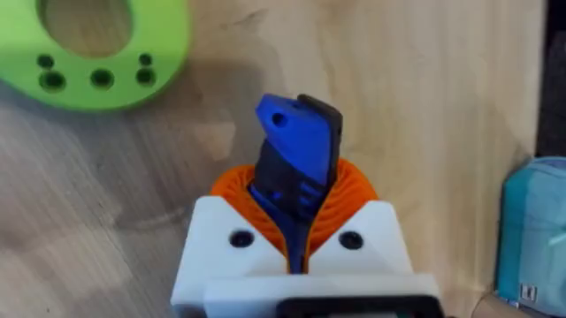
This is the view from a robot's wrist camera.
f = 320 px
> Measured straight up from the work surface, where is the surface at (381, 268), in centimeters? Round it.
about 14 cm
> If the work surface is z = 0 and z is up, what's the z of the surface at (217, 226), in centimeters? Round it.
about 9 cm
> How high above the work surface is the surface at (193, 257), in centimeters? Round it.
about 10 cm
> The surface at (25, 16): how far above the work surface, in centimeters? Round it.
about 2 cm
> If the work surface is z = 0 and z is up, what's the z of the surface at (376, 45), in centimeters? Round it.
about 0 cm
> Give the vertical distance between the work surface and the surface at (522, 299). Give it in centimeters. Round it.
about 4 cm
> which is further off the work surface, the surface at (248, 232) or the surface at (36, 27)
the surface at (248, 232)
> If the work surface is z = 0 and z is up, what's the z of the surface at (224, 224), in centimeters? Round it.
about 9 cm
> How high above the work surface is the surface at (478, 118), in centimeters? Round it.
about 0 cm
